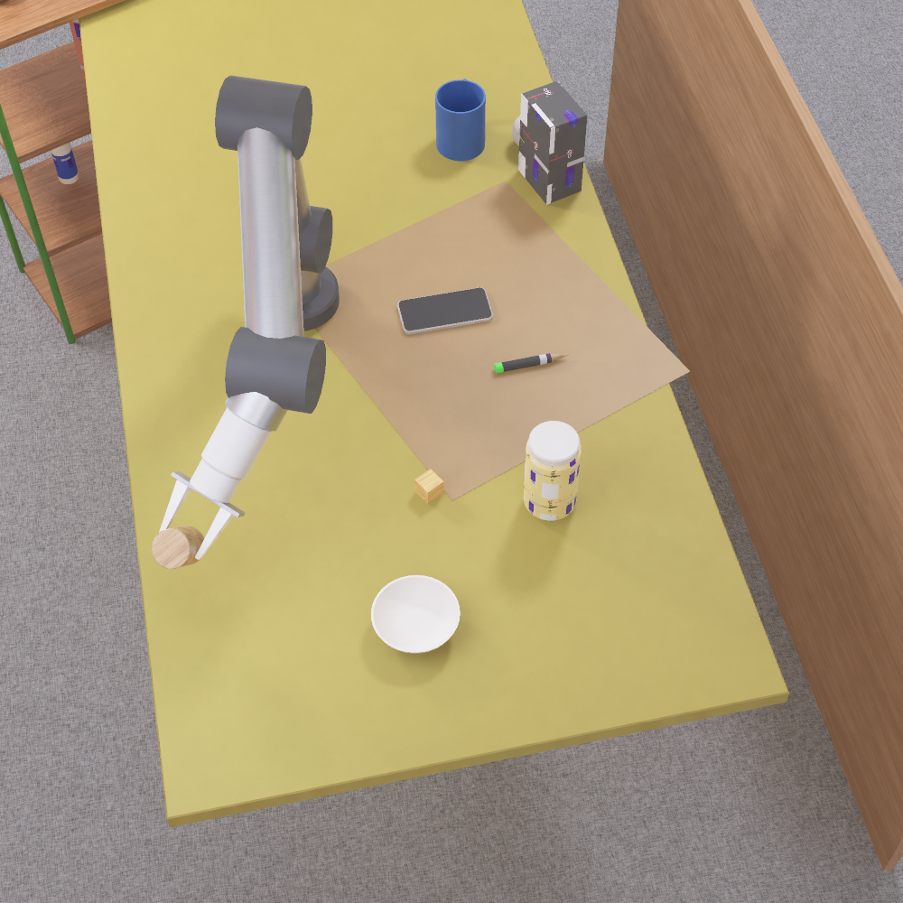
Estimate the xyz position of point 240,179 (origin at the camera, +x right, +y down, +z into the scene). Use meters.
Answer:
(-0.279, -0.360, 2.017)

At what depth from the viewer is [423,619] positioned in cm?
206.2

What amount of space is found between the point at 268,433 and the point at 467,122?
2.644 ft

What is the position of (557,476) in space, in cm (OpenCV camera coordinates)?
(14.4, 3.4, 206.6)

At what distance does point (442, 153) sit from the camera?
102.52 inches

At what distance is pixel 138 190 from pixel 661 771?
4.513 ft

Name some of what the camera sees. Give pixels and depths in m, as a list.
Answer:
- box (552, 142): 2.424 m
- cylinder (177, 546): 1.977 m

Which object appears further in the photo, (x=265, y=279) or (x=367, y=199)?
(x=367, y=199)

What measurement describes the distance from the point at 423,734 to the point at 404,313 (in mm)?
714

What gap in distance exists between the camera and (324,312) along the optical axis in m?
2.358

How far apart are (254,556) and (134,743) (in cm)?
83.7

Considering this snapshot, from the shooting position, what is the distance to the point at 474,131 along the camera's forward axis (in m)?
2.553

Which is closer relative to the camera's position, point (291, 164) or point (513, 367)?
point (291, 164)

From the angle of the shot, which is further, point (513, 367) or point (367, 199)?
point (367, 199)

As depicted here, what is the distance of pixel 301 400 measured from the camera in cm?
193.3

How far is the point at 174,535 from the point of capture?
1.977 m

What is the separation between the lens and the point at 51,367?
10.949 ft

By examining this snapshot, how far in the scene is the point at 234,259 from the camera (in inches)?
97.07
